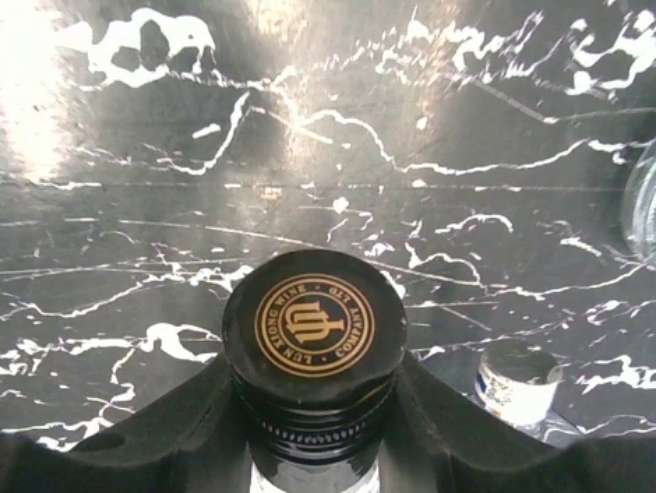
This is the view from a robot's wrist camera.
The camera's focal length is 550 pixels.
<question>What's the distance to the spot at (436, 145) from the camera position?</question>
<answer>Around 23.9 centimetres.</answer>
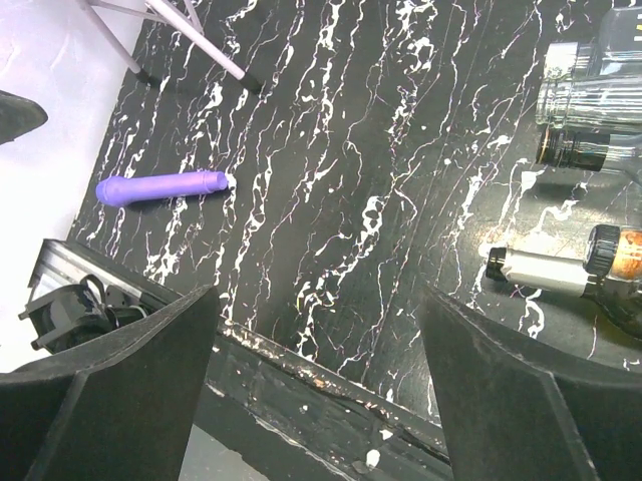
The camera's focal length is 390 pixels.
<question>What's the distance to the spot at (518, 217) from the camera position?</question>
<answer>Around 37.5 centimetres.</answer>
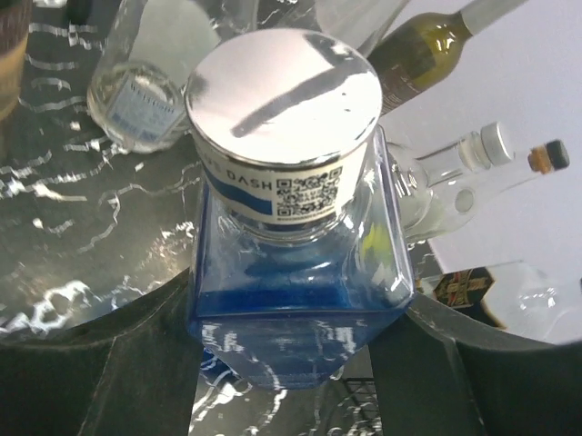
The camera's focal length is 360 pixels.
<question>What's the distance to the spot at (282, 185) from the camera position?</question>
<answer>Around 6.2 centimetres.</answer>
